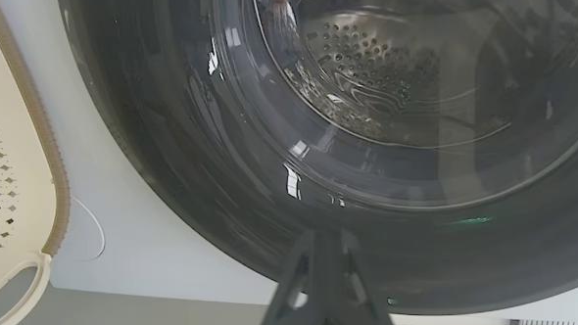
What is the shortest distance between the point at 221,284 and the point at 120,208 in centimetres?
12.7

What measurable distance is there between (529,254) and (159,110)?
297mm

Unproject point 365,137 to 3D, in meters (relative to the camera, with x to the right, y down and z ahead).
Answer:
(0.064, -0.020, 0.392)

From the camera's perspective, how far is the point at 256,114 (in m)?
0.381

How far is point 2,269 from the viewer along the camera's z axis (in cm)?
42.0

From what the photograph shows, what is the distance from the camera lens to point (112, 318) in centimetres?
71.1

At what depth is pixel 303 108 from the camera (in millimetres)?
391

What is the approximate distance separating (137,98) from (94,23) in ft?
0.187

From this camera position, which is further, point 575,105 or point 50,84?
point 50,84

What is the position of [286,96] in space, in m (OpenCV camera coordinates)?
(-0.001, -0.052, 0.386)

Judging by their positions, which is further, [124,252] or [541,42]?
[124,252]

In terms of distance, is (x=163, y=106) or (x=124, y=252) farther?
(x=124, y=252)

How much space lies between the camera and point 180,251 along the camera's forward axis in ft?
1.628

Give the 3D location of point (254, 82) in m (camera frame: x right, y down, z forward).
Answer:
(-0.026, -0.061, 0.374)

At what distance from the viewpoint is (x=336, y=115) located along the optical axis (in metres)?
0.391

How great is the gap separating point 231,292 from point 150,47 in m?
0.280

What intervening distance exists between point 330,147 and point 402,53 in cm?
9.8

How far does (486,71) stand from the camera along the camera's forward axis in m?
0.335

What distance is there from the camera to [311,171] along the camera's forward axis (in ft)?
1.318

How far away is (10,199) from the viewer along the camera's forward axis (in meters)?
0.454

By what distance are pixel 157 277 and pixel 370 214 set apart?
0.264 meters
